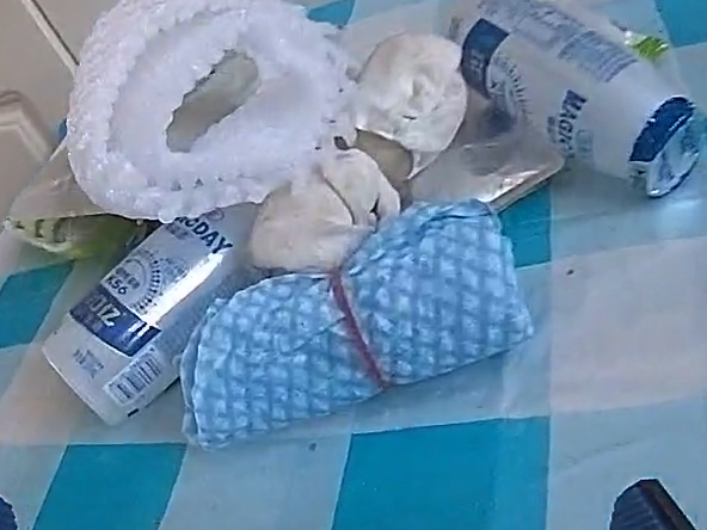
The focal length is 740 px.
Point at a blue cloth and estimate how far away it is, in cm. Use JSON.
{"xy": [431, 291], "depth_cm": 18.2}
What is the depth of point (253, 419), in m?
0.200
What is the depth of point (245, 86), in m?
0.206
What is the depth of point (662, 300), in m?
0.189
